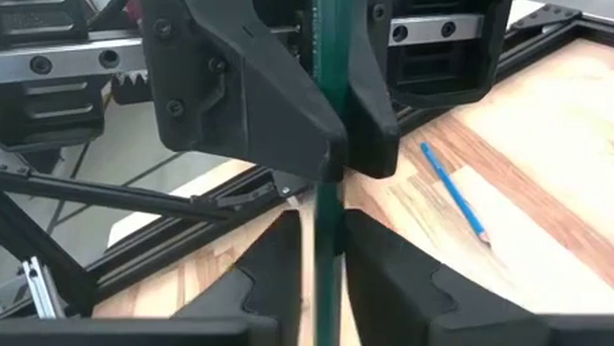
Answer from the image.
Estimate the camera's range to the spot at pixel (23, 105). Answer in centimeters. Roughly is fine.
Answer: 14
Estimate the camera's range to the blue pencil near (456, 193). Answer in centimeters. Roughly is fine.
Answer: 45
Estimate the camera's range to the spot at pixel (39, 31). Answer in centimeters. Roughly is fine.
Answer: 13
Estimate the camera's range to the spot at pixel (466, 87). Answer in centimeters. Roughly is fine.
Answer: 18
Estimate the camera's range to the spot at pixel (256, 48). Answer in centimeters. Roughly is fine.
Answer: 10
